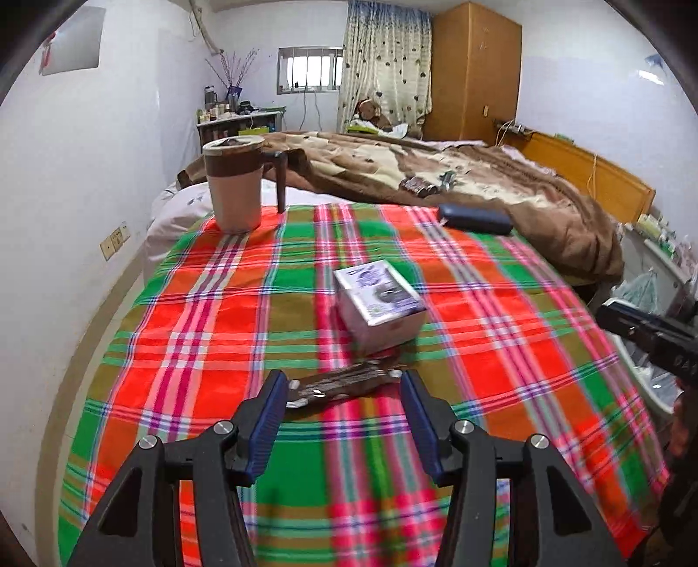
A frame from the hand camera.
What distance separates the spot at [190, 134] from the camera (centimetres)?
The spot at [190, 134] sits about 155.5 centimetres away.

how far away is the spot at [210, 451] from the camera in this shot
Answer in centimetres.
6.2 centimetres or so.

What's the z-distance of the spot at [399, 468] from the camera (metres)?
Estimated at 0.141 metres.

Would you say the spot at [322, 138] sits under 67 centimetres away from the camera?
No

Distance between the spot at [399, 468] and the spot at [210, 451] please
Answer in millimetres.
The distance is about 121 millimetres.

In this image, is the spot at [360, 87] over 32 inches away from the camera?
Yes

